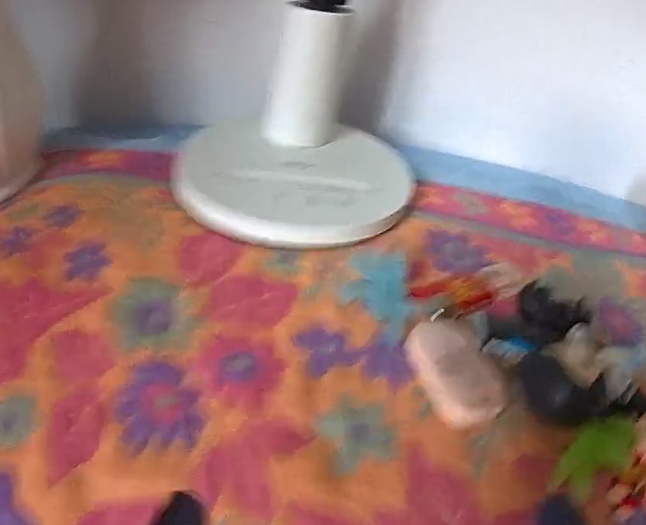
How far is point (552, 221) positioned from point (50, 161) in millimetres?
383

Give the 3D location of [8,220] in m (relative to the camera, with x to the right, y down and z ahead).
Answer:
(-0.195, -0.037, 0.251)

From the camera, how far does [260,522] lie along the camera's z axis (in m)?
0.14

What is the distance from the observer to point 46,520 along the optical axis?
5.01 inches

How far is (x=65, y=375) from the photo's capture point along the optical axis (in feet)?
0.58

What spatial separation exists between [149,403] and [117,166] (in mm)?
196

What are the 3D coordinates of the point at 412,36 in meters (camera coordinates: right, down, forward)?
(0.069, -0.195, 0.368)

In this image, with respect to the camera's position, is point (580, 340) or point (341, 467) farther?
point (580, 340)

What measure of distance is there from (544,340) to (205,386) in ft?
0.54

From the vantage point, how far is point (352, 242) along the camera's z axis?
10.66 inches

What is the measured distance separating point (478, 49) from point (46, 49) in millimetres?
371

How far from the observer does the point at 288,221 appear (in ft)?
0.86

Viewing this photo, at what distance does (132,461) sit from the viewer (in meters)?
0.15

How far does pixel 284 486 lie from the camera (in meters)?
0.15

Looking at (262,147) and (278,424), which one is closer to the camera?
(278,424)

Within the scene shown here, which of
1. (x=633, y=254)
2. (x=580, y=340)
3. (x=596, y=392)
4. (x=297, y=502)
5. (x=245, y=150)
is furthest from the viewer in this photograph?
(x=633, y=254)

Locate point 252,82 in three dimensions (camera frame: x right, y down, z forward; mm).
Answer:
(-61, -156, 386)

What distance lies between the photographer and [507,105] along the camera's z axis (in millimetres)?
406

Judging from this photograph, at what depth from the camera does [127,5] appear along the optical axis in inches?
13.00

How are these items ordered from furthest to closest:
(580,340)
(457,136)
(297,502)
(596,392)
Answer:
(457,136) > (580,340) > (596,392) > (297,502)

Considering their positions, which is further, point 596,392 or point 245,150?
point 245,150

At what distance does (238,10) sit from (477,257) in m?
0.27

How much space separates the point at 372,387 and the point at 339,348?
0.03m
